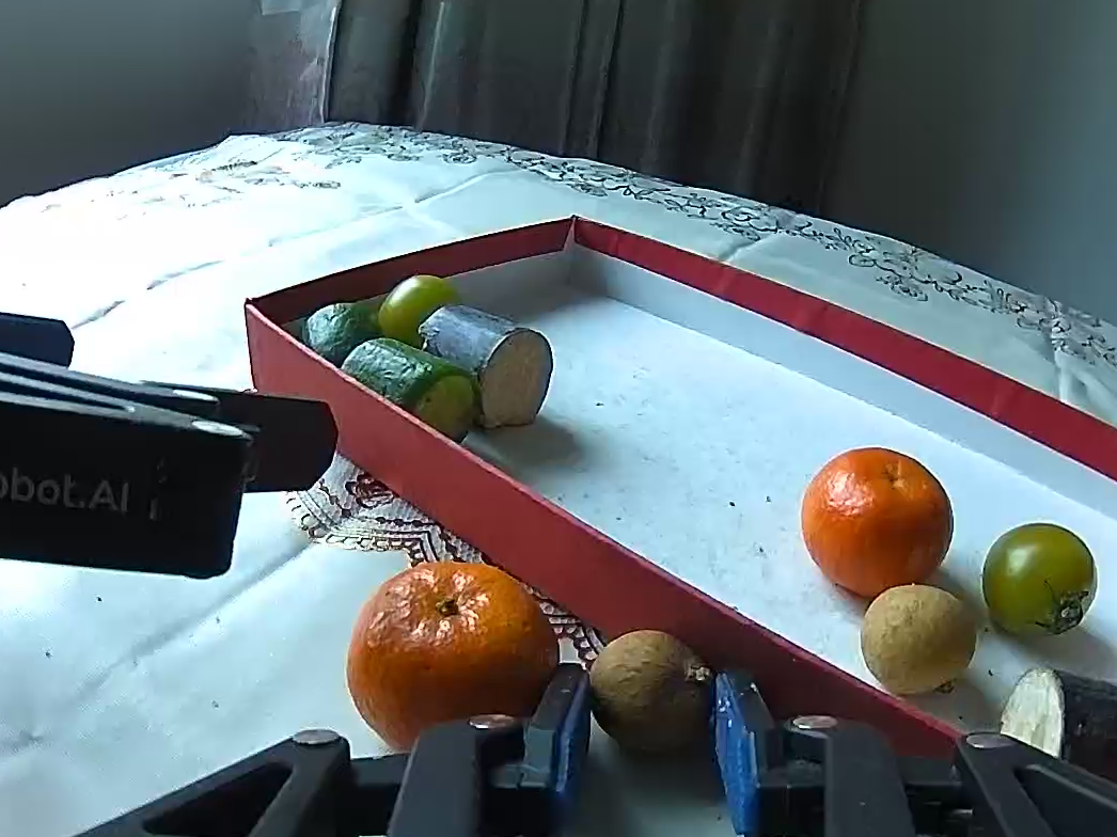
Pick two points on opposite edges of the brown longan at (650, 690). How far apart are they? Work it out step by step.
True span ≈ 2.6 cm
Endpoints: (650, 630), (650, 756)
Span in the image = 756 - 630 = 126 px
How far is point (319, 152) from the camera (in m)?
0.571
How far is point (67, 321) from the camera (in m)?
0.295
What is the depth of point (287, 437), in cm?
14.0
